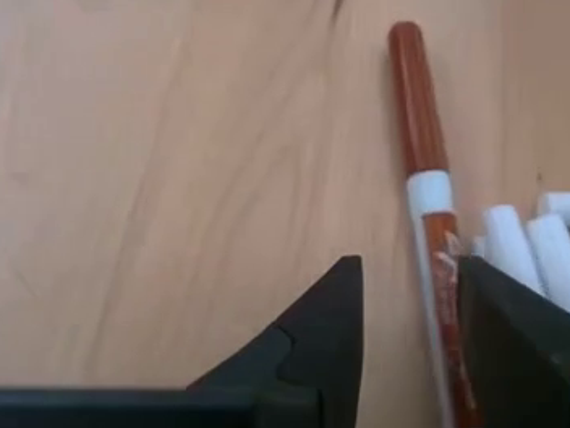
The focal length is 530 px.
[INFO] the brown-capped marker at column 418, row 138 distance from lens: 13.2 cm
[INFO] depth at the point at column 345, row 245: 13.1 cm
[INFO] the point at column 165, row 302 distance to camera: 12.7 cm
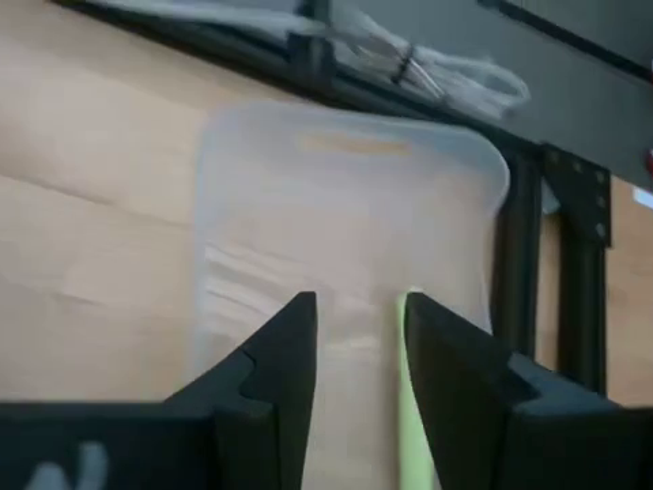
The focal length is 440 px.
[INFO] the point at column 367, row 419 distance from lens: 23.5 cm
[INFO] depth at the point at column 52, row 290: 20.2 cm
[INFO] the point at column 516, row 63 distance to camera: 156.0 cm
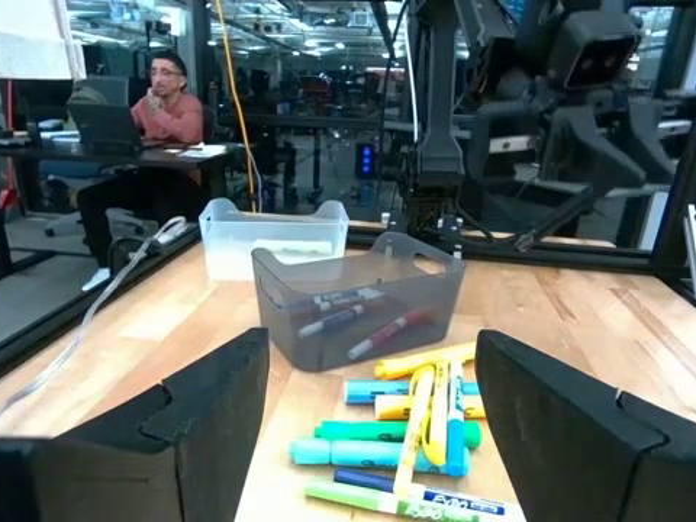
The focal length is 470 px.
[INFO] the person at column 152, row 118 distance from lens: 237.6 cm
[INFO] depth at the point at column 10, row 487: 3.4 cm
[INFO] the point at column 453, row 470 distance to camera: 30.5 cm
